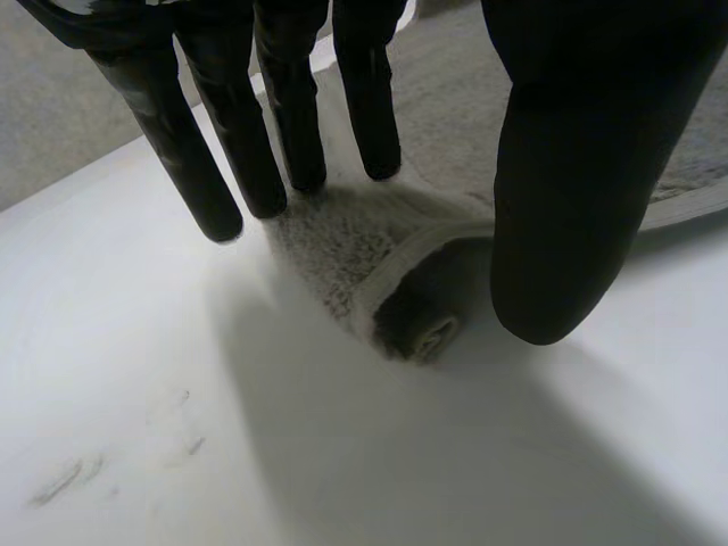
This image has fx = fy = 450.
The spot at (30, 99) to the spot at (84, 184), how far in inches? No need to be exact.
6
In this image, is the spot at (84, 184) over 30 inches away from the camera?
No
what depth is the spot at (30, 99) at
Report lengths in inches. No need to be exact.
21
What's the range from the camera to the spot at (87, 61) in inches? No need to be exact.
22
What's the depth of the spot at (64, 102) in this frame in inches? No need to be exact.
22
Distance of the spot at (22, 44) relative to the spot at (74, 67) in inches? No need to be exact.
2
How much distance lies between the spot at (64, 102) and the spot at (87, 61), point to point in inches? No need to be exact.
2
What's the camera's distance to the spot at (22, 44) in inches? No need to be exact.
21
